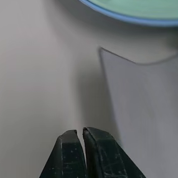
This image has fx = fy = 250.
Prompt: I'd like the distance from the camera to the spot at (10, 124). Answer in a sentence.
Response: The spot at (10, 124) has a depth from the camera of 16.6 cm.

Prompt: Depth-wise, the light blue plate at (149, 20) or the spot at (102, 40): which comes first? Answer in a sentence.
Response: For the light blue plate at (149, 20) versus the spot at (102, 40), closer to the camera is the light blue plate at (149, 20).

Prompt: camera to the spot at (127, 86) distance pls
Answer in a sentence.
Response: The spot at (127, 86) appears at a camera distance of 14.9 cm.

